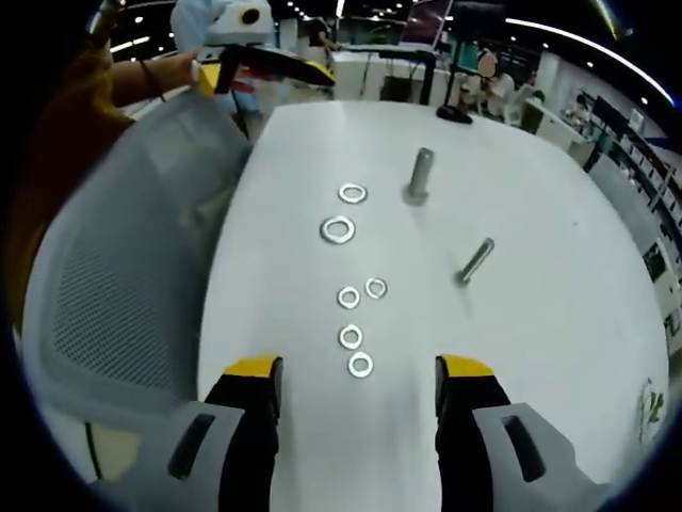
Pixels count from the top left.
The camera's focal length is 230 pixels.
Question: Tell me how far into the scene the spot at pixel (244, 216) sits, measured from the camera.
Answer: 23.7 cm

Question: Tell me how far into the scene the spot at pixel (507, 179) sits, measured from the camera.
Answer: 31.1 cm

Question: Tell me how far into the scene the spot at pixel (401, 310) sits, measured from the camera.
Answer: 17.9 cm

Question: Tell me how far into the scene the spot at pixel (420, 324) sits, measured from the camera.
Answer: 17.2 cm

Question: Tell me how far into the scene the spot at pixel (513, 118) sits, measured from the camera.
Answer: 143.5 cm

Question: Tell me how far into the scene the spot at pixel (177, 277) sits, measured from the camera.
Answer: 17.5 cm

